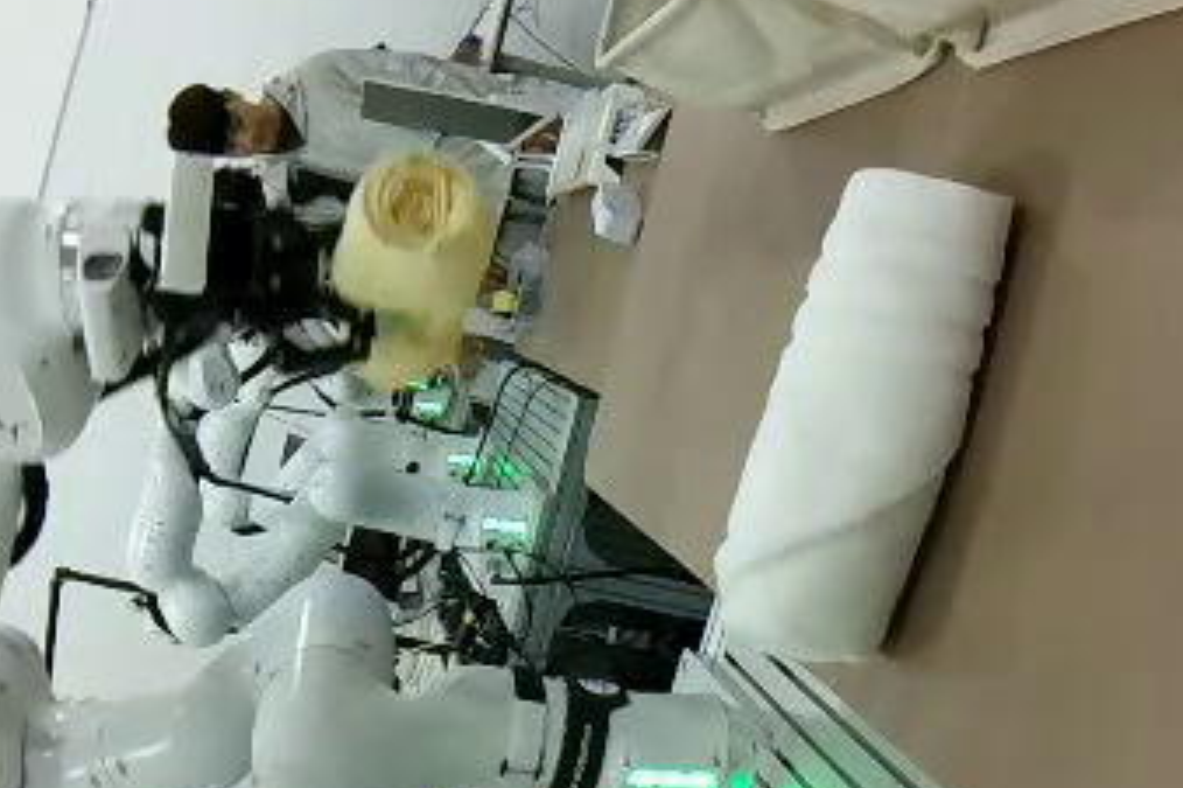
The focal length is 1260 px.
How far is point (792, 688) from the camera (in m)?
0.975
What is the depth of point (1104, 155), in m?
0.457
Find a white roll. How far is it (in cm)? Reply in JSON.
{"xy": [869, 390], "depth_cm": 50.8}
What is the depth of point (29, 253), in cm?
72.5
